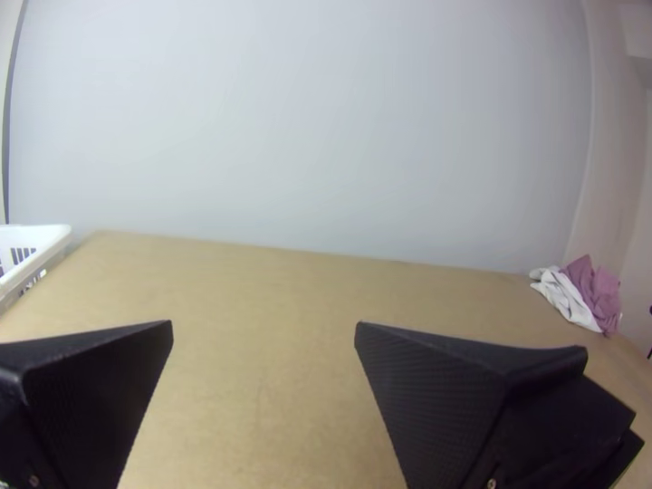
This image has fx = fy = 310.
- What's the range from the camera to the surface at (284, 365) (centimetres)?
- About 28.0 cm from the camera.
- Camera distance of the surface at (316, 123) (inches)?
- 24.7 in, roughly.
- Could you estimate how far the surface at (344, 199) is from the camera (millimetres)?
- I'd estimate 699 mm.
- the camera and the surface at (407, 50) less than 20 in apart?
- No.
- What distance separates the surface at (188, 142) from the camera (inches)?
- It's about 22.7 in away.
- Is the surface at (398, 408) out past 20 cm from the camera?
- No.
